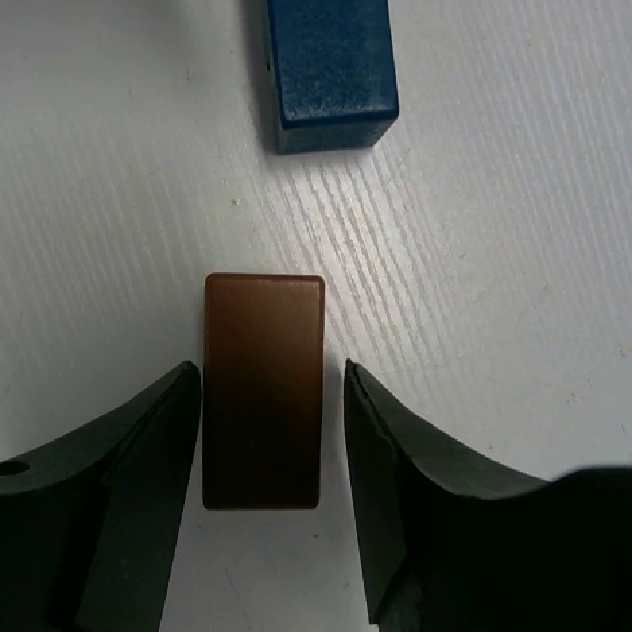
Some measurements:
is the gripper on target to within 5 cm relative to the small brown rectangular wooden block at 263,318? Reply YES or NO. YES
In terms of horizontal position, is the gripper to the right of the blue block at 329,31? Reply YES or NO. NO
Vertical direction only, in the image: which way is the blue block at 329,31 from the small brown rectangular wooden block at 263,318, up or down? up
